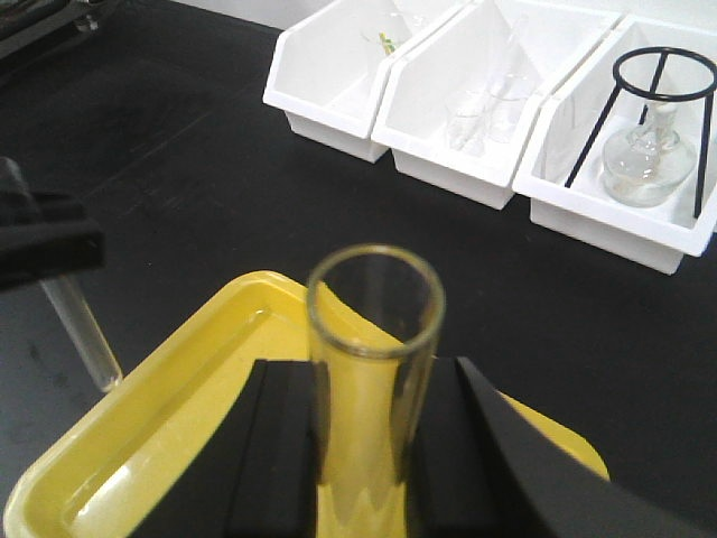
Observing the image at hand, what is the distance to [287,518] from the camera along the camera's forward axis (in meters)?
0.073

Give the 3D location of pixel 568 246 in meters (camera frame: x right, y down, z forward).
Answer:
(0.193, -0.004, 0.507)

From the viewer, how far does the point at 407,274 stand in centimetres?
9.1

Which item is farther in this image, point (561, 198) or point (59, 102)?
point (59, 102)

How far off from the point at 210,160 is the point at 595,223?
436 mm

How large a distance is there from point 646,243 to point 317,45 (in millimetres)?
421

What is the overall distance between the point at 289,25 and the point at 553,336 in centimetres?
65.7

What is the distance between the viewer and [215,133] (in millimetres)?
706

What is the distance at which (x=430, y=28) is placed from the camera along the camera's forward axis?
23.35 inches

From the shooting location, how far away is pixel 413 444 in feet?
0.305

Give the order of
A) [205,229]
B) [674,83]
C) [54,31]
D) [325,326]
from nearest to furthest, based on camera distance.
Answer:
[325,326], [674,83], [205,229], [54,31]

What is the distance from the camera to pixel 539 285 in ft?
1.577

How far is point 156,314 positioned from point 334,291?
1.503ft

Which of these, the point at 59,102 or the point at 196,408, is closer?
the point at 196,408

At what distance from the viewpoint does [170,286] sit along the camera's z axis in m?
0.533

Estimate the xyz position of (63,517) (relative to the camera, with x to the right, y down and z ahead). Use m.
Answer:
(-0.207, 0.188, 0.390)

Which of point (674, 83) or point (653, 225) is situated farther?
point (674, 83)

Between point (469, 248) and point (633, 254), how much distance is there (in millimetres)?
138

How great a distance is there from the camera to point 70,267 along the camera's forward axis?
254 millimetres

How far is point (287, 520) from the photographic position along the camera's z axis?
0.239 feet

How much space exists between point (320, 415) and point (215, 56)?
2.799 feet

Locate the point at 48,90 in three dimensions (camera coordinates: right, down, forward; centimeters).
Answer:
(-46.7, -24.3, 83.9)

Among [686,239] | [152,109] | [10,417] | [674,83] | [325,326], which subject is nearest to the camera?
[325,326]
